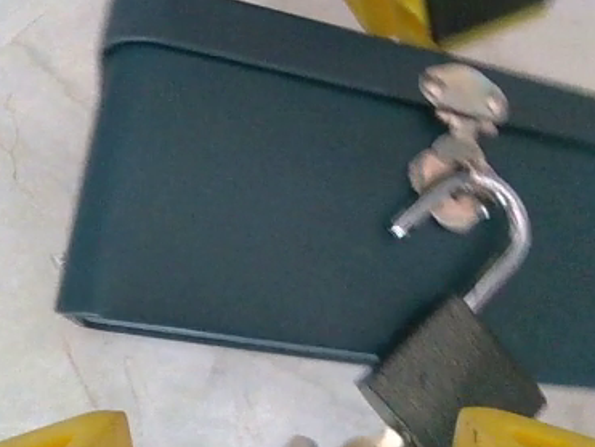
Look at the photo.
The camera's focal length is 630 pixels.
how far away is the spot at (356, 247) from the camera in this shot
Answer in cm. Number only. 13.7
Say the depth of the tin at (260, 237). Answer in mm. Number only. 132
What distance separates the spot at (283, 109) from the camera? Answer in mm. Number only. 138
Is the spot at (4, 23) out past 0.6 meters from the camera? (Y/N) N.
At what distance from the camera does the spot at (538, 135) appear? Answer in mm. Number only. 155
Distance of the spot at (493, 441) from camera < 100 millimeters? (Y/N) Y.
